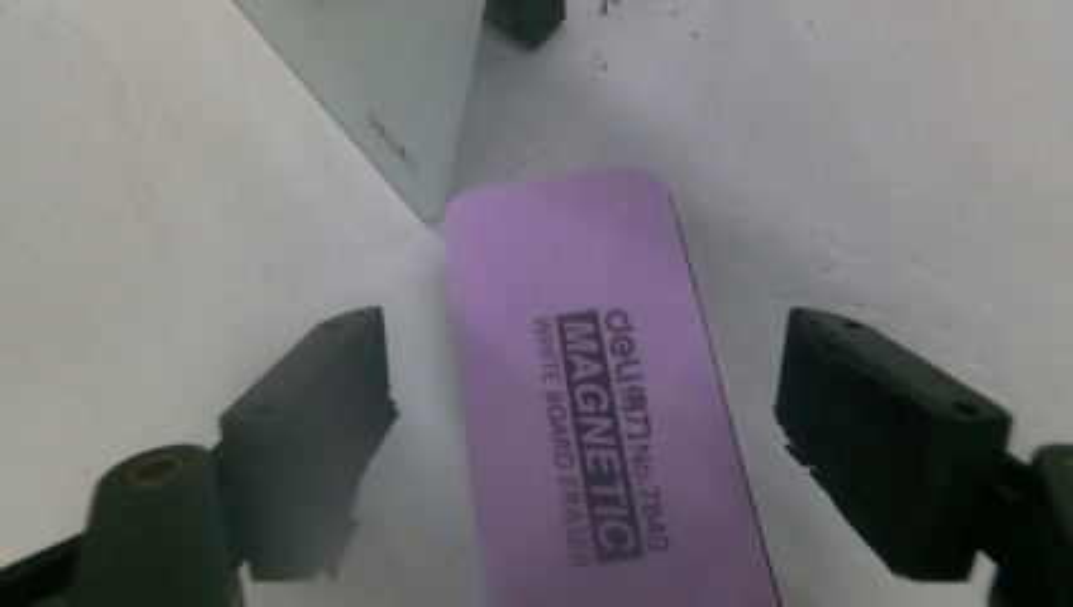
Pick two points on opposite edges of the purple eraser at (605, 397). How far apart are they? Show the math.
Real size ≈ 4.9 cm
Edges: (465, 413), (719, 384)
Apparent size = sqrt((719 - 465)^2 + (413 - 384)^2) = 256 px
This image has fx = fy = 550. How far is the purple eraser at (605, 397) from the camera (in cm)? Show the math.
Depth = focal length * real size / apparent size = 550 * 4.9 / 256 = 10.5 cm
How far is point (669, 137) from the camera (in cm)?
15.5
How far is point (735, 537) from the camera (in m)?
0.10
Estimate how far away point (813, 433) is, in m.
0.09
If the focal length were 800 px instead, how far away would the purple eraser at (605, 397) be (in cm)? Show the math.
Depth = focal length * real size / apparent size = 800 * 4.9 / 256 = 15.3 cm
